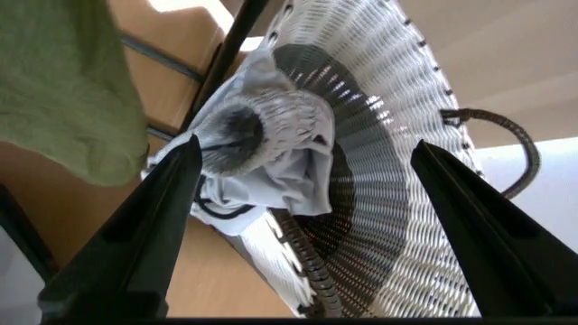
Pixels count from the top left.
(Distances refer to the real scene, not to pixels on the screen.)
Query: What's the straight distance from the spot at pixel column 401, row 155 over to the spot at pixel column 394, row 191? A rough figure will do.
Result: 8 centimetres
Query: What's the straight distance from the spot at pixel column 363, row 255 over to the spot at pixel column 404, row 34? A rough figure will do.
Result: 42 centimetres
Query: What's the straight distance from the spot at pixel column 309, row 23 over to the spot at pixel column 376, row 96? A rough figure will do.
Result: 18 centimetres
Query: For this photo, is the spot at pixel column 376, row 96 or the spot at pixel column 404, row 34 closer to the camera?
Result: The spot at pixel column 404, row 34
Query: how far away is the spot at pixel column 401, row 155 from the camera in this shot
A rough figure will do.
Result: 54 centimetres
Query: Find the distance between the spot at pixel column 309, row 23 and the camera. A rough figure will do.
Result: 46 centimetres
